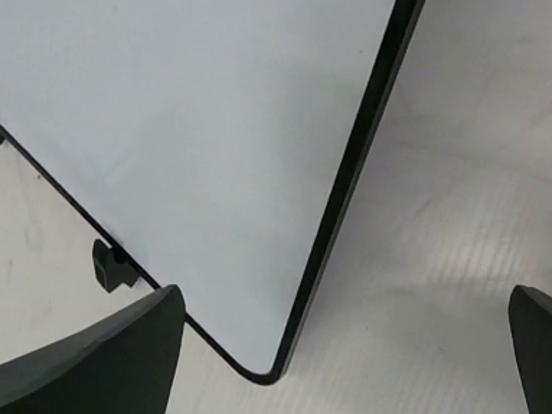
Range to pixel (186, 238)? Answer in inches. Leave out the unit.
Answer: 11.5
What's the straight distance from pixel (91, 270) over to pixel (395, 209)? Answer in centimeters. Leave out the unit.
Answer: 19.1
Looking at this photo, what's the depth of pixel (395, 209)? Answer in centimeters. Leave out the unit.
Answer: 26.6
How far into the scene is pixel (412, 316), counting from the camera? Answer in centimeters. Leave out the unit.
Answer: 25.8
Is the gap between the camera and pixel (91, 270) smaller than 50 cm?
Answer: yes
